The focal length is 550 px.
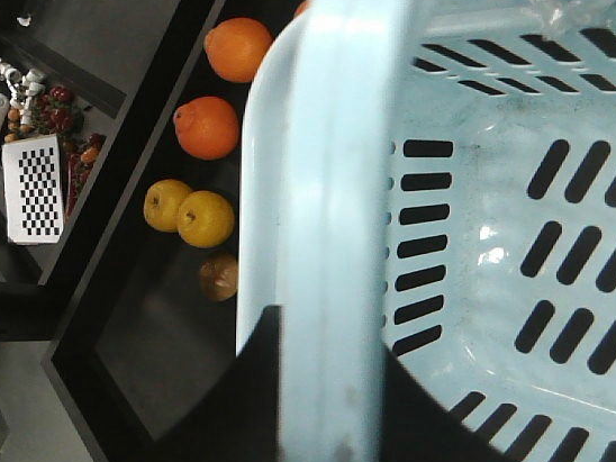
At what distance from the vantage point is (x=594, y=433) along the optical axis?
272 millimetres

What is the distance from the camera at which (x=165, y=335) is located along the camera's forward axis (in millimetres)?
866

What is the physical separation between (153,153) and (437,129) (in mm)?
648

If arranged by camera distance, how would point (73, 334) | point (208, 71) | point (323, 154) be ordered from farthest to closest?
point (73, 334) → point (208, 71) → point (323, 154)

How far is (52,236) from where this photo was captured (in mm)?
1079

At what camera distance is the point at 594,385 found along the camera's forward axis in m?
0.281

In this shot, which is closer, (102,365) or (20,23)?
(102,365)

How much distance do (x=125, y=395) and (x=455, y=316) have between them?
723 mm

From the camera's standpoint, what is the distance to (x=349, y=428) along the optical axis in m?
0.076

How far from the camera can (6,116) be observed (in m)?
1.236

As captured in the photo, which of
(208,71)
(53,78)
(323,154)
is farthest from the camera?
(53,78)

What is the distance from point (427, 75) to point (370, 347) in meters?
0.194

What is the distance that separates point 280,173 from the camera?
222 mm

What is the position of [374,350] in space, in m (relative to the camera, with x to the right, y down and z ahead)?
(0.009, 0.017, 0.080)

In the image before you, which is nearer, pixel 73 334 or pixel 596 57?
pixel 596 57

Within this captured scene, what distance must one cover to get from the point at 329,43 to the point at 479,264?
254 mm

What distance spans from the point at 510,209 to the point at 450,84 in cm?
7.9

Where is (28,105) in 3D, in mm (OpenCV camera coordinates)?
(-584, -264, 1166)

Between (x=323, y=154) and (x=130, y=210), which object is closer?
(x=323, y=154)

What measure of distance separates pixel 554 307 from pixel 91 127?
99.2 cm

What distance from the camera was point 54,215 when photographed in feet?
3.528

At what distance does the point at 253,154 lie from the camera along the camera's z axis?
0.713ft

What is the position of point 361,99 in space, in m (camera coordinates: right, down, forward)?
(0.007, -0.018, 0.073)
